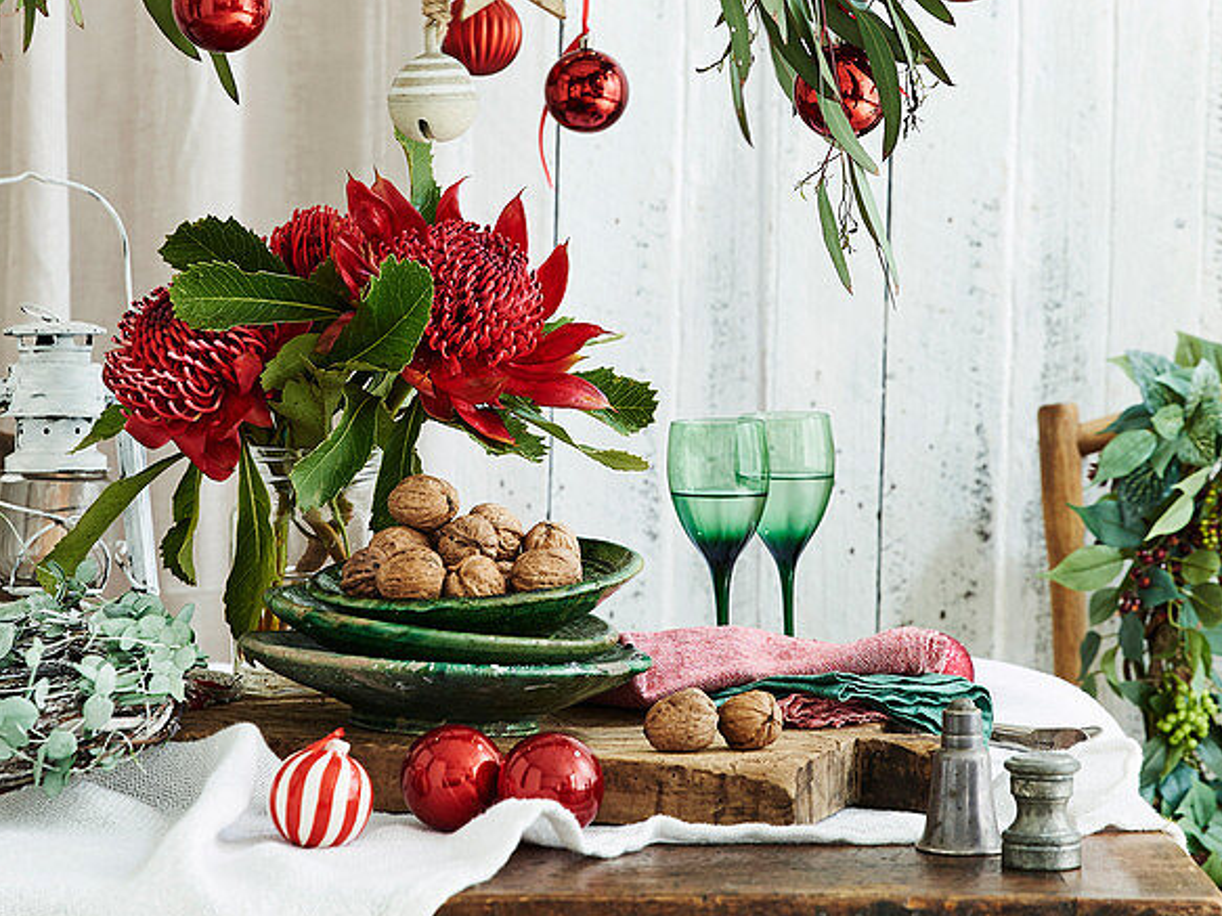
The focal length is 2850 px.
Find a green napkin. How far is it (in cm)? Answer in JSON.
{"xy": [883, 694], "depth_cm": 218.0}
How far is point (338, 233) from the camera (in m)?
2.176
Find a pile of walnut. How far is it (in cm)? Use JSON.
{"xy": [457, 550], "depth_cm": 209.3}
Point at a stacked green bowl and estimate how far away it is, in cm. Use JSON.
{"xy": [453, 648], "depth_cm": 204.6}
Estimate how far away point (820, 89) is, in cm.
224.2
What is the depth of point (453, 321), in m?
2.139
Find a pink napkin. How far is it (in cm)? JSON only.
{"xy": [784, 659], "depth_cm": 227.9}
